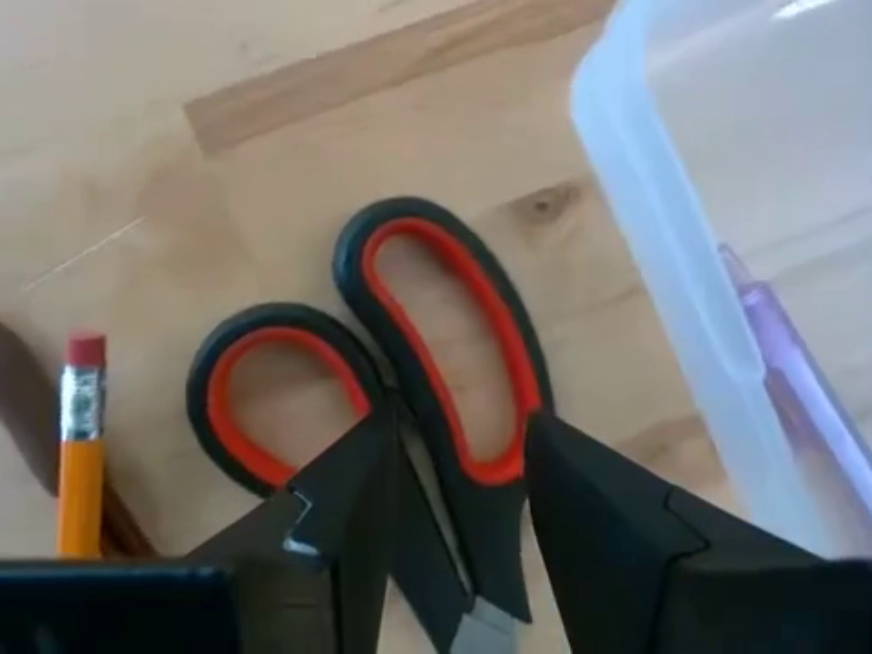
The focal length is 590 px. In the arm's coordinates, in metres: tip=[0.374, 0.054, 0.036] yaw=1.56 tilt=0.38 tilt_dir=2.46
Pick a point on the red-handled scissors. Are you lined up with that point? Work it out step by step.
Red-handled scissors: at (431, 393)
Where the gripper would land: (424, 410)
Offset right in the image ~ 0.002 m
Offset up in the image ~ 0.004 m
Image right, in the arm's axes = (cos(yaw), sin(yaw)) = (cos(1.56), sin(1.56)) = (0.011, 1.000)
Image up, in the arm's axes = (-sin(yaw), cos(yaw)) = (-1.000, 0.011)
Move = offset right * image right + offset up * image up = 0.002 * (0.011, 1.000) + 0.004 * (-1.000, 0.011) = (-0.004, 0.002) m
Goal = tip + move = (0.374, 0.054) + (-0.004, 0.002) = (0.370, 0.056) m
Length of the move = sqrt((-0.004)**2 + 0.002**2) = 0.004 m
Lined up (within 0.02 m)? 0.004 < 0.02, so yes
